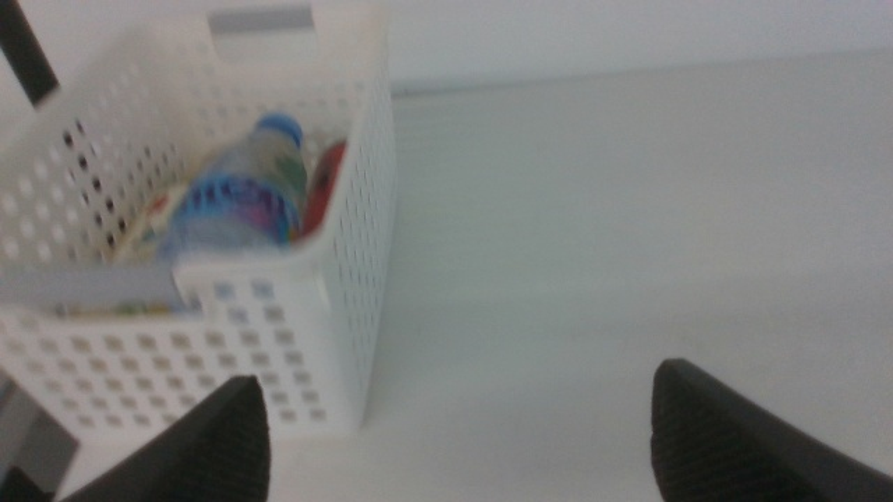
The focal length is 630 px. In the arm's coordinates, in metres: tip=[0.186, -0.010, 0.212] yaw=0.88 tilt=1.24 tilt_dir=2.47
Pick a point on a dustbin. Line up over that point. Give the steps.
Dustbin: pixel (356, 264)
Spot straight below the gripper: below the image
Error right in the image ≈ -0.058 m
Error up in the image ≈ 0.178 m
Image right, in the arm's axes = (cos(yaw), sin(yaw)) = (cos(0.88), sin(0.88)) = (0.637, 0.771)
Image up, in the arm's axes = (-sin(yaw), cos(yaw)) = (-0.771, 0.637)
Move = error right × image right + error up × image up = -0.058 × (0.637, 0.771) + 0.178 × (-0.771, 0.637) = (-0.174, 0.069) m
Target = tip + move = (0.186, -0.010) + (-0.174, 0.069) = (0.012, 0.059) m
Length of the move = √((-0.174)² + 0.069²) = 0.187 m
Already lined up (within 0.02 m)? 0.187 ≥ 0.02, so no
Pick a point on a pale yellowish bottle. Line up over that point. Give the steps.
Pale yellowish bottle: pixel (140, 230)
Spot straight below the gripper: below the image
Error right in the image ≈ -0.218 m
Error up in the image ≈ 0.265 m
Image right, in the arm's axes = (cos(yaw), sin(yaw)) = (cos(0.88), sin(0.88)) = (0.637, 0.771)
Image up, in the arm's axes = (-sin(yaw), cos(yaw)) = (-0.771, 0.637)
Move = error right × image right + error up × image up = -0.218 × (0.637, 0.771) + 0.265 × (-0.771, 0.637) = (-0.343, 0.001) m
Target = tip + move = (0.186, -0.010) + (-0.343, 0.001) = (-0.157, -0.009) m
Length of the move = √((-0.343)² + 0.001²) = 0.343 m
Already lined up (within 0.02 m)? 0.343 ≥ 0.02, so no
